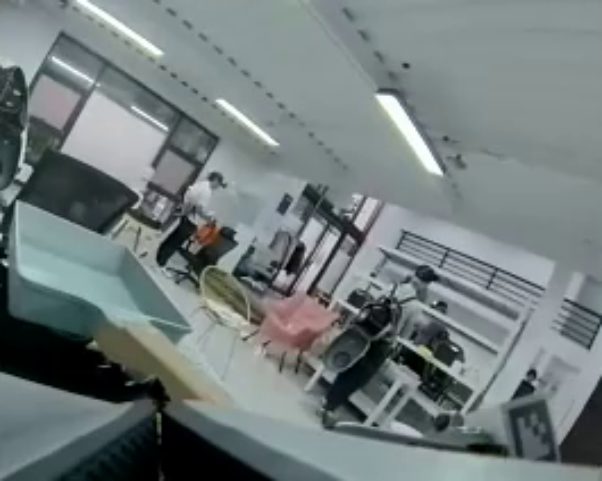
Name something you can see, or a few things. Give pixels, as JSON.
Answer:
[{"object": "pan", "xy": [73, 287]}]

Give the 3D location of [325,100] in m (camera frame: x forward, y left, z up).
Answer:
(3.965, -0.348, 1.590)

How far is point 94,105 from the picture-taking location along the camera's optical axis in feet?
12.73

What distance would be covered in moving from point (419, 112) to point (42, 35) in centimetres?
484.0

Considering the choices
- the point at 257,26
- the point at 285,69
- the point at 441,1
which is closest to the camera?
the point at 441,1

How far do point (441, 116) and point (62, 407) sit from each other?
3570 millimetres

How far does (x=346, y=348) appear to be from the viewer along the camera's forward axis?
124.84 inches

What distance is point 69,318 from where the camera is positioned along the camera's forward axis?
8.28 inches

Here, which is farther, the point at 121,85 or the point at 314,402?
the point at 121,85

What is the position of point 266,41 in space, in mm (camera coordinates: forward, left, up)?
(3318, 231, 2043)

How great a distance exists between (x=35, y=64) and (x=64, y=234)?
509.8 cm

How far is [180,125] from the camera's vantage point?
174.40 inches

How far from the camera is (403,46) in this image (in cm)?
259.4

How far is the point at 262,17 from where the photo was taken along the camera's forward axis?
2.93 m

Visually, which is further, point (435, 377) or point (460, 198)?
point (460, 198)

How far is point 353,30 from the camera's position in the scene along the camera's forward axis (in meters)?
2.57

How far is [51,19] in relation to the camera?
3401mm

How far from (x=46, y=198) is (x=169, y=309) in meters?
1.18
